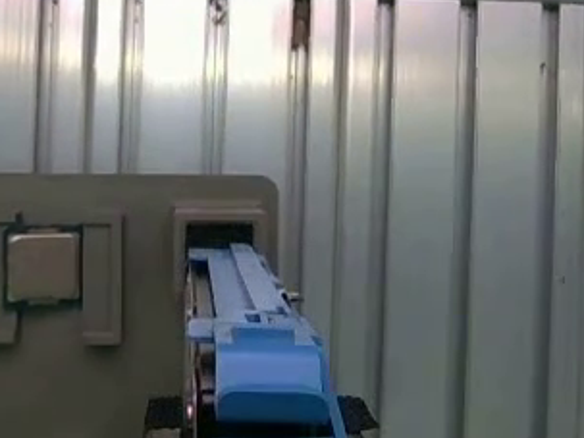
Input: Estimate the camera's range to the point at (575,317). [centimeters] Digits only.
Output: 39.1
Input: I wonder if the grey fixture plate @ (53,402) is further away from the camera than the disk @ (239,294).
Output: yes
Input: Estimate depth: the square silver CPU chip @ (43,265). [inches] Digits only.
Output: 13.2
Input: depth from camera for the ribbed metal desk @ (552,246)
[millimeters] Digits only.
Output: 387
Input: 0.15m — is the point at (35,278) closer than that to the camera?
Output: no
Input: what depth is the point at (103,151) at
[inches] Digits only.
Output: 13.9
